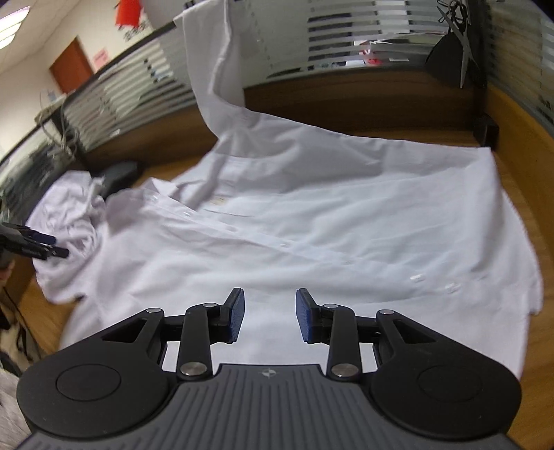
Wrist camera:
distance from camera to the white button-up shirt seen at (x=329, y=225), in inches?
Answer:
Somewhere near 12.5 inches.
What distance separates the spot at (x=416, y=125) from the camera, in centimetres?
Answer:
The depth is 41.8 centimetres.
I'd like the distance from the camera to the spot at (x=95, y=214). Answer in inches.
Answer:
22.4 inches.
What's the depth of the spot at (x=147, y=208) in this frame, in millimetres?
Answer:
Its depth is about 450 millimetres.
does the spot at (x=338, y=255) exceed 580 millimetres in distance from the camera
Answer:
No
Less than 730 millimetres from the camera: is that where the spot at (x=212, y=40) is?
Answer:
Yes
